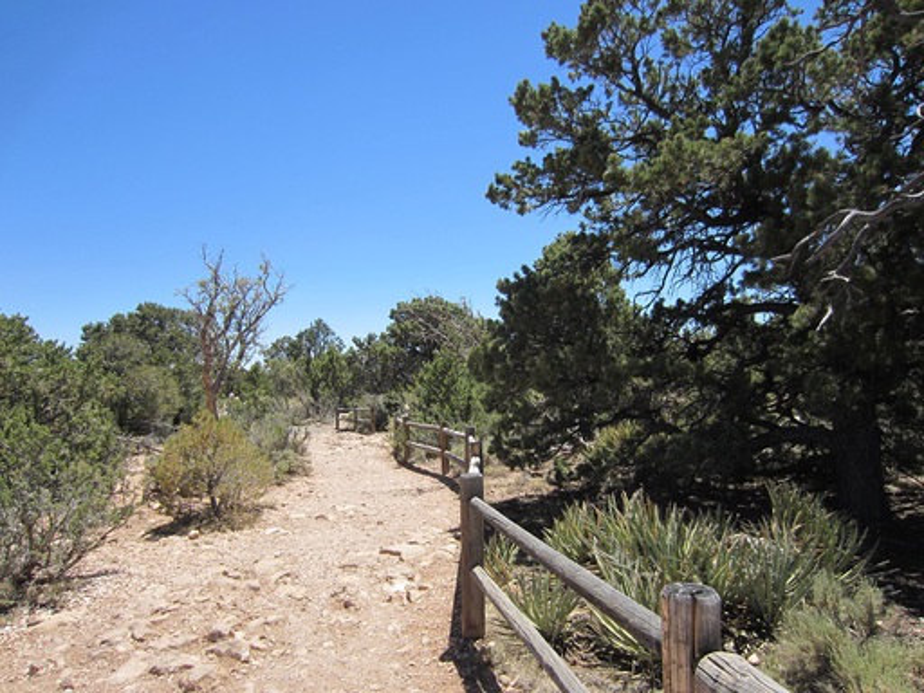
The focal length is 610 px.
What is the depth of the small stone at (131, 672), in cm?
409.0
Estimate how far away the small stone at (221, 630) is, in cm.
463.3
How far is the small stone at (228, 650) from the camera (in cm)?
443.0
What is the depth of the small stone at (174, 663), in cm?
418.8
